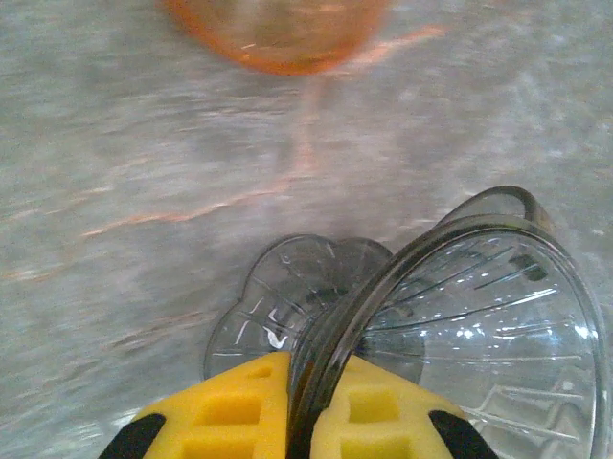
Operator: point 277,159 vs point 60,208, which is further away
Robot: Point 277,159 is further.
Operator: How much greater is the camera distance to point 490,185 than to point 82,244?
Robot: It's 0.060 m farther away.
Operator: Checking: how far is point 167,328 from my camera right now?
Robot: Estimated at 0.146 m.
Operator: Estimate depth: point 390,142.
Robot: Depth: 0.180 m.
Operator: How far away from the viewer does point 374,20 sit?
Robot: Depth: 0.180 m.
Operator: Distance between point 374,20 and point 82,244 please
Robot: My estimate is 0.163 m.
